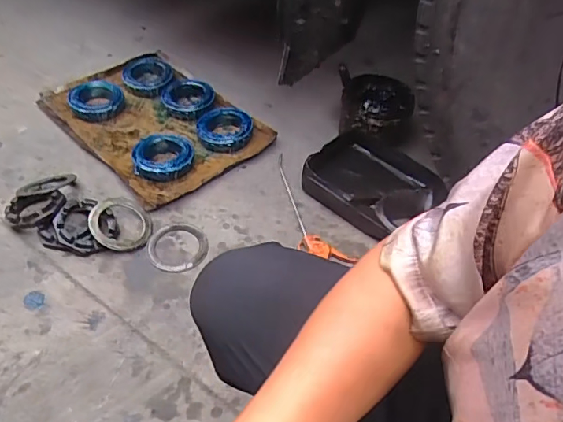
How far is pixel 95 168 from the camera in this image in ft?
3.709

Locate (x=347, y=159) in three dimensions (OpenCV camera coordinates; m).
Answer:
(0.165, -0.129, 1.208)

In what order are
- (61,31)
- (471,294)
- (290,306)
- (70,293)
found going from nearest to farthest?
(471,294) < (290,306) < (70,293) < (61,31)

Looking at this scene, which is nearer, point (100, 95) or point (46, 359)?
point (46, 359)

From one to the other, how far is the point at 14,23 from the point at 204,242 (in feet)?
3.629

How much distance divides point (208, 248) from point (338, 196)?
0.294 metres

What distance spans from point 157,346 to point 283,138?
610 mm

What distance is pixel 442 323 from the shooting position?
0.331 metres

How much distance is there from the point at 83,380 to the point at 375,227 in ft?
2.024

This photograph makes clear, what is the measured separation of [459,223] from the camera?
314 mm

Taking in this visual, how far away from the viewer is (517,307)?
0.812 ft

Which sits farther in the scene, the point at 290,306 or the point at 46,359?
the point at 46,359

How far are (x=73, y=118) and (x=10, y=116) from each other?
166mm

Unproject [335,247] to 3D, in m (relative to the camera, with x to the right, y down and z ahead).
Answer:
(0.114, 0.077, 1.014)

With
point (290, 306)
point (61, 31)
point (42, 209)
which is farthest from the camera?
point (61, 31)

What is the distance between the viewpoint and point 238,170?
1.154m

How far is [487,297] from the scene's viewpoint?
0.915 feet

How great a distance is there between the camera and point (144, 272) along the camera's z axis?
0.942 metres

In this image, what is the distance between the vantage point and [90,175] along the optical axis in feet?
3.660

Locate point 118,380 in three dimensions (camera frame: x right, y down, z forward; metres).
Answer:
(-0.271, 0.282, 0.804)

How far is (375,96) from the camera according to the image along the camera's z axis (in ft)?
4.137

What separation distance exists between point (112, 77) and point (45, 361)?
0.852 metres

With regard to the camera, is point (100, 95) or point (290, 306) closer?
point (290, 306)
